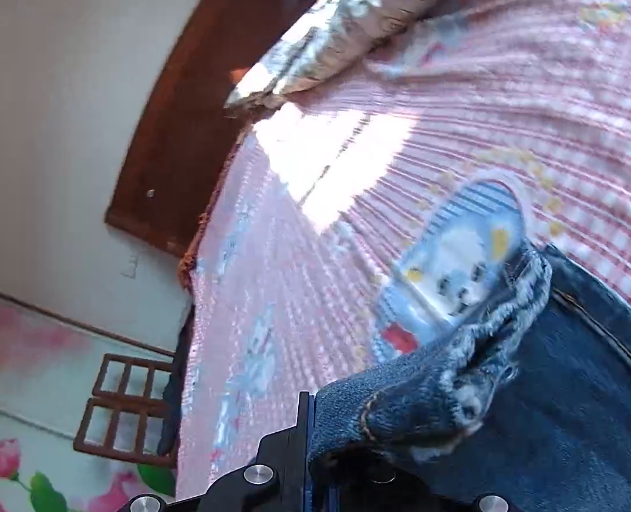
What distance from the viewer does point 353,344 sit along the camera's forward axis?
0.945 feet

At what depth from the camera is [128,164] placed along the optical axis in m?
1.779

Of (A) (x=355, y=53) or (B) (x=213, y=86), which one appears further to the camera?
(B) (x=213, y=86)

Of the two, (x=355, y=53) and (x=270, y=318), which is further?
(x=355, y=53)

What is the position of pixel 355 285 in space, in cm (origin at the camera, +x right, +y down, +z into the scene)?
(3.6, 2.6, 32.3)

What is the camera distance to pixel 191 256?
1537mm

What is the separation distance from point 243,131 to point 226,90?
476 millimetres

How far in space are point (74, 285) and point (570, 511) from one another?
8.230 feet

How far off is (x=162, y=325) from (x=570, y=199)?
2405 mm

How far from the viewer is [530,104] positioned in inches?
7.55

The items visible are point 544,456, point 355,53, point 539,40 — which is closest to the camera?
point 544,456

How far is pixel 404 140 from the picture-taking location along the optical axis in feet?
1.126

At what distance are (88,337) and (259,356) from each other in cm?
212.0

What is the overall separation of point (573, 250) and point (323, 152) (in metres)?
0.479

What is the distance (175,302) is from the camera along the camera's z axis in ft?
7.126

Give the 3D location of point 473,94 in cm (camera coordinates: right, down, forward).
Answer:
(12.5, -13.6, 25.5)

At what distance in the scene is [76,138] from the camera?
168.2 centimetres

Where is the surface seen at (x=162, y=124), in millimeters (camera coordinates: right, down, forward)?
(-801, -726, 1728)

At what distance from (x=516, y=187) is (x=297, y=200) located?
0.446 metres

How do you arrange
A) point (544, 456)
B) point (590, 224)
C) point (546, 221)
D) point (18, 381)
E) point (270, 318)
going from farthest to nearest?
1. point (18, 381)
2. point (270, 318)
3. point (546, 221)
4. point (590, 224)
5. point (544, 456)

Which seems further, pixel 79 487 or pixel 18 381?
pixel 18 381

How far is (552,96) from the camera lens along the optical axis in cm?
17.6

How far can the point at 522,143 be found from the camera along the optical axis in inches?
7.60
